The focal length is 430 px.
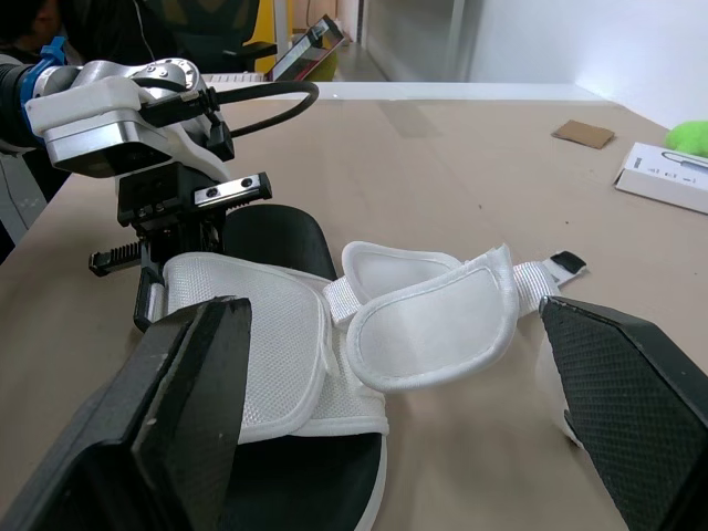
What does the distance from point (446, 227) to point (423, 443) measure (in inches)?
7.88

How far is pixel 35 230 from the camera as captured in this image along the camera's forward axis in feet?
1.088

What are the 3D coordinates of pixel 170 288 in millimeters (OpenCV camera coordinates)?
(-84, 10, 197)

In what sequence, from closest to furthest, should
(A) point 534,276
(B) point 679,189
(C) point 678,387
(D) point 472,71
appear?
1. (C) point 678,387
2. (A) point 534,276
3. (B) point 679,189
4. (D) point 472,71

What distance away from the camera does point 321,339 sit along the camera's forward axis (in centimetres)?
19.6

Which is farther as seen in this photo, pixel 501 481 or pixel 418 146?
pixel 418 146

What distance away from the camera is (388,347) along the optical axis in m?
0.174

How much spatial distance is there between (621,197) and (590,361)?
1.378 feet

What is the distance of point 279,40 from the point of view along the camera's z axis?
114.6 cm

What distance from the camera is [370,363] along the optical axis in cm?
17.1

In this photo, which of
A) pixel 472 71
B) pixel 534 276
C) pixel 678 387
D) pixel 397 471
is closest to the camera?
pixel 678 387

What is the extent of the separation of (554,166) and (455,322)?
1.272ft

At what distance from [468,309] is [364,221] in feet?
0.681

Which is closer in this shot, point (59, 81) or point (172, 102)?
point (172, 102)

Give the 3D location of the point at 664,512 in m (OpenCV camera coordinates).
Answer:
(0.045, 0.036, 0.062)

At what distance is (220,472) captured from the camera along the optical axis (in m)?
0.074

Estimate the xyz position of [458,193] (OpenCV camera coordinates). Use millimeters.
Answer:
(98, -69, 411)

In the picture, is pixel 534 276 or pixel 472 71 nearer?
pixel 534 276

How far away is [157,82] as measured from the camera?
0.805 ft

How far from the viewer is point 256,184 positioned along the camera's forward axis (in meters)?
0.238

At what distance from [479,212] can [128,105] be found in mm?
287

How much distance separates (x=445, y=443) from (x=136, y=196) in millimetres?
201

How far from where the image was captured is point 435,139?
0.523 metres
